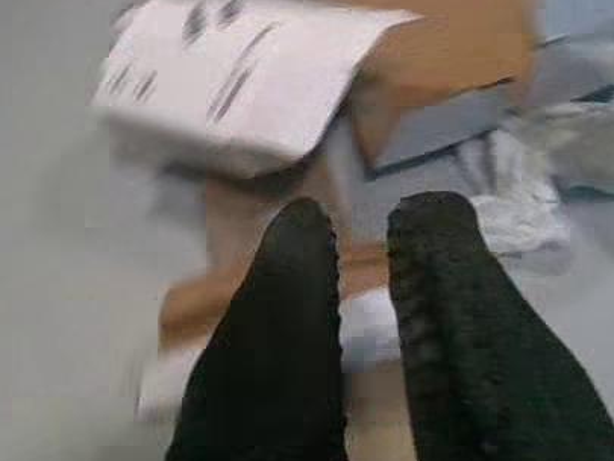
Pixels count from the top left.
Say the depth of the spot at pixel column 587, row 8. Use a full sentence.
In camera coordinates, the spot at pixel column 587, row 8 has a depth of 0.153 metres.
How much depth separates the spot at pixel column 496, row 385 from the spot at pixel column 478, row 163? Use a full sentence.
The distance from the camera to the spot at pixel column 478, row 163 exceeds that to the spot at pixel column 496, row 385 by 0.148 metres.
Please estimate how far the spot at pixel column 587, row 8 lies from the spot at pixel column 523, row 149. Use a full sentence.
From the spot at pixel column 587, row 8 to the spot at pixel column 523, row 149 it is 0.050 metres.
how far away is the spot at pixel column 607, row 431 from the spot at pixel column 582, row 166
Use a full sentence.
distance from the spot at pixel column 582, row 166 to the spot at pixel column 607, row 431 is roughly 0.137 metres
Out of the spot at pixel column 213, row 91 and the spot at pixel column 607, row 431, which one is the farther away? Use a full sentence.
Measured from the camera, the farther of the spot at pixel column 213, row 91 and the spot at pixel column 607, row 431 is the spot at pixel column 213, row 91.
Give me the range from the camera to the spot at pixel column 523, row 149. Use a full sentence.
Seen from the camera, the spot at pixel column 523, row 149 lies at a depth of 0.192 metres.
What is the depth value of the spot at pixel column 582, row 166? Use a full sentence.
The spot at pixel column 582, row 166 appears at a camera distance of 0.182 metres.
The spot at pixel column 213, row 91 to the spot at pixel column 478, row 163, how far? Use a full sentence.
From the spot at pixel column 213, row 91 to the spot at pixel column 478, row 163 it is 0.095 metres.
